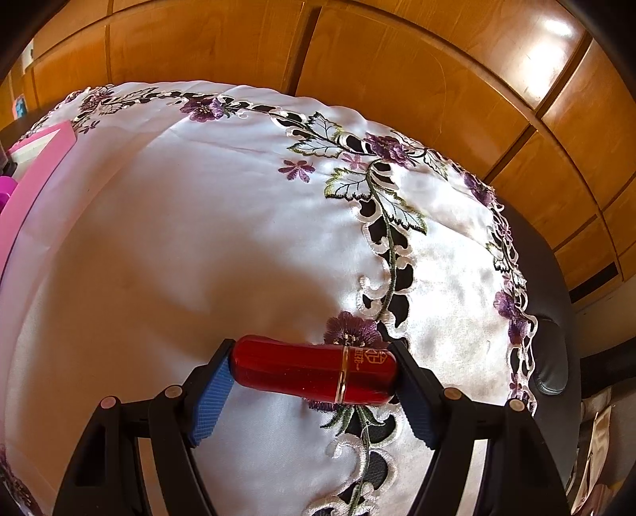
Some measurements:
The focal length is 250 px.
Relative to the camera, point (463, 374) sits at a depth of 5.6 inches.
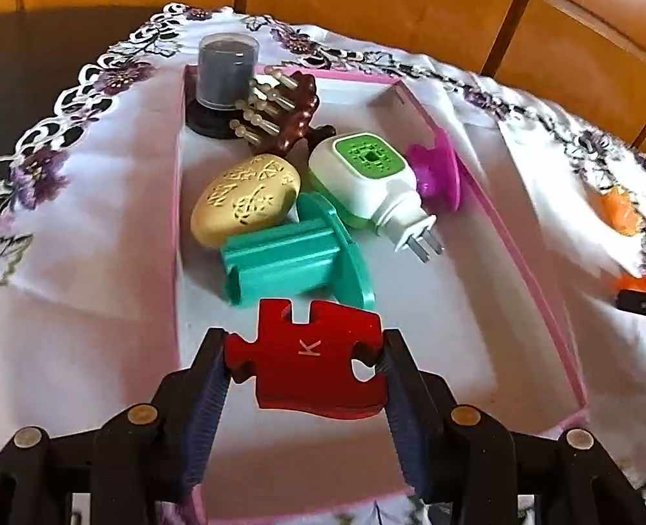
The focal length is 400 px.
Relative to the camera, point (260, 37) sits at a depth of 15.1 inches.
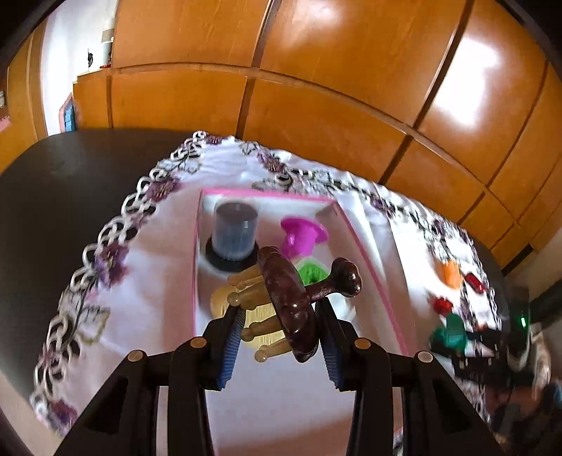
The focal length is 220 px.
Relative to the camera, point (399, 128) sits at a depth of 15.5 inches.
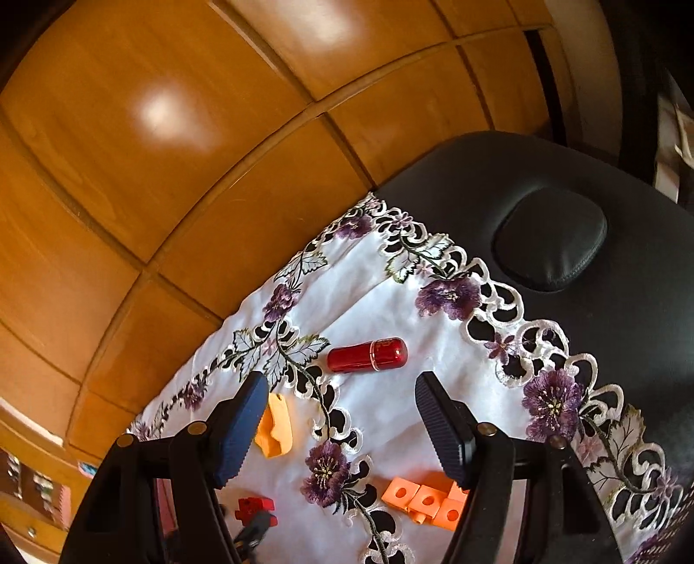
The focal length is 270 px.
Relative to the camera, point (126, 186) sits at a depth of 11.0 inches.
